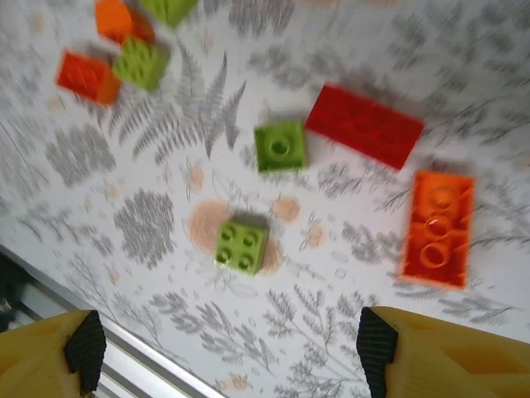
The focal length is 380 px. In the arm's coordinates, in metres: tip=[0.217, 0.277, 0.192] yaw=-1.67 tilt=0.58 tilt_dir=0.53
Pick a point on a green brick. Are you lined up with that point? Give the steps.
Green brick: at (280, 141)
Spot straight below the gripper: (321, 237)
Gap right in the picture ≈ -0.023 m
Gap up in the picture ≈ 0.065 m
Picture right, in the arm's axes = (cos(yaw), sin(yaw)) = (cos(-1.67), sin(-1.67)) = (-0.099, -0.995)
Picture up, in the arm's axes = (-sin(yaw), cos(yaw)) = (0.995, -0.099)
Move = gap right × picture right + gap up × picture up = -0.023 × (-0.099, -0.995) + 0.065 × (0.995, -0.099) = (0.067, 0.016) m
Target = tip + move = (0.217, 0.277) + (0.067, 0.016) = (0.284, 0.293) m
Length of the move = √(0.067² + 0.016²) = 0.069 m
Lined up (within 0.02 m)? 0.069 ≥ 0.02, so no
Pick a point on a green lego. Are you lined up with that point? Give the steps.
Green lego: at (241, 242)
Spot straight below the gripper: (321, 237)
Gap right in the picture ≈ -0.050 m
Gap up in the picture ≈ -0.002 m
Picture right, in the arm's axes = (cos(yaw), sin(yaw)) = (cos(-1.67), sin(-1.67)) = (-0.099, -0.995)
Picture up, in the arm's axes = (-sin(yaw), cos(yaw)) = (0.995, -0.099)
Move = gap right × picture right + gap up × picture up = -0.050 × (-0.099, -0.995) + (-0.002) × (0.995, -0.099) = (0.003, 0.050) m
Target = tip + move = (0.217, 0.277) + (0.003, 0.050) = (0.220, 0.327) m
Length of the move = √(0.003² + 0.050²) = 0.050 m
Lined up (within 0.02 m)? 0.050 ≥ 0.02, so no
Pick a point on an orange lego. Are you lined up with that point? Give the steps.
Orange lego: at (441, 207)
Spot straight below the gripper: (321, 237)
Gap right in the picture ≈ 0.071 m
Gap up in the picture ≈ 0.022 m
Picture right, in the arm's axes = (cos(yaw), sin(yaw)) = (cos(-1.67), sin(-1.67)) = (-0.099, -0.995)
Picture up, in the arm's axes = (-sin(yaw), cos(yaw)) = (0.995, -0.099)
Move = gap right × picture right + gap up × picture up = 0.071 × (-0.099, -0.995) + 0.022 × (0.995, -0.099) = (0.015, -0.073) m
Target = tip + move = (0.217, 0.277) + (0.015, -0.073) = (0.232, 0.204) m
Length of the move = √(0.015² + (-0.073)²) = 0.075 m
Lined up (within 0.02 m)? 0.075 ≥ 0.02, so no
